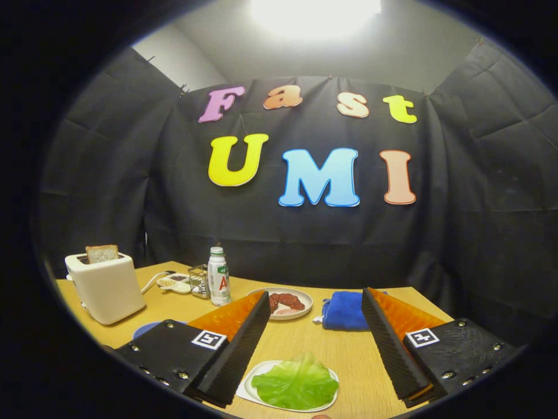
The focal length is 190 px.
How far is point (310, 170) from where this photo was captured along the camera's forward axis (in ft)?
2.732

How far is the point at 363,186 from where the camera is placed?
0.771 m

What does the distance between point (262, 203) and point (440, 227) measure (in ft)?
2.848

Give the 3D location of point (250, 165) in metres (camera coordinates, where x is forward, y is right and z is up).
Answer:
(0.908, -0.144, 0.245)

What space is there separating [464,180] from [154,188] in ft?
5.659

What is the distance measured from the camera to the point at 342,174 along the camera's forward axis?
31.39 inches

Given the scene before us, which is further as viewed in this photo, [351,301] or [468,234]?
[468,234]

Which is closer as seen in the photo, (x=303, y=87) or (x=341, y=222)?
(x=341, y=222)

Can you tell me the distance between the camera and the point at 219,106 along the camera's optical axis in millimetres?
1040

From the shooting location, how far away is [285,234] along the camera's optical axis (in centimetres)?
81.8

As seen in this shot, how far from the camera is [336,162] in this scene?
811 mm

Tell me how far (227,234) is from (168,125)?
1006 millimetres

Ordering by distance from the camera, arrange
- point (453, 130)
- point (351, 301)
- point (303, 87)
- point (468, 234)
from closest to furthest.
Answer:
point (351, 301) → point (468, 234) → point (453, 130) → point (303, 87)

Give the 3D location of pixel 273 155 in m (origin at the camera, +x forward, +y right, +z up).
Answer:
(0.892, -0.034, 0.301)

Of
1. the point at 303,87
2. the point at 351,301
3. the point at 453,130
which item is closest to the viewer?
the point at 351,301

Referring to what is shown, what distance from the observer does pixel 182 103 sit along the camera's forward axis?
3.575ft

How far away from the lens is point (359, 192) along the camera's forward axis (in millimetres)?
771

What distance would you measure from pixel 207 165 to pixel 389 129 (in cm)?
98.8

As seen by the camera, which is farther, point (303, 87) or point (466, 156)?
point (303, 87)

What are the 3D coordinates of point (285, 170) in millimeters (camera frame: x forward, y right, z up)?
(864, 24, 204)

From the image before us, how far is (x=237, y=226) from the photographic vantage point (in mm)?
870

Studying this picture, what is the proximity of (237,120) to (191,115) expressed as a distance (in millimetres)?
400

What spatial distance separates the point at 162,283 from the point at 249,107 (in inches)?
43.69
